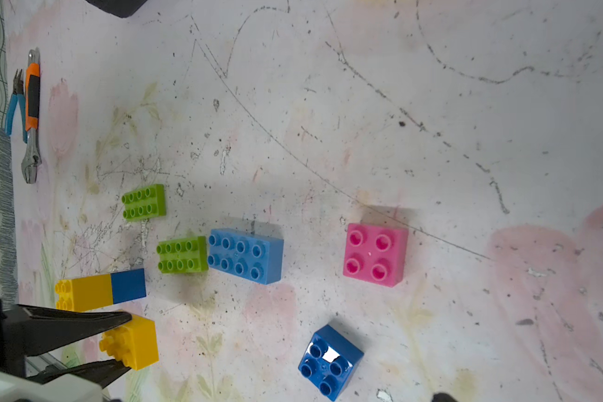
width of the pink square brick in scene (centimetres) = 3.4
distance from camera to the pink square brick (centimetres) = 18.1
